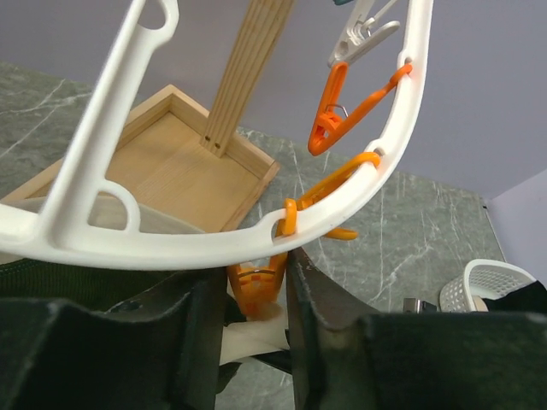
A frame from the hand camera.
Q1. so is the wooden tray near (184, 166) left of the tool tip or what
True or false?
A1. True

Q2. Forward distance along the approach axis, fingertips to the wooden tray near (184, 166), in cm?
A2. About 32.1 centimeters along the axis.

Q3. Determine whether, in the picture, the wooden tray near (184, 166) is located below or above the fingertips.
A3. In the picture, the wooden tray near (184, 166) is above the fingertips.

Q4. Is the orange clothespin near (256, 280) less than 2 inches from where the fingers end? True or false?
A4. True

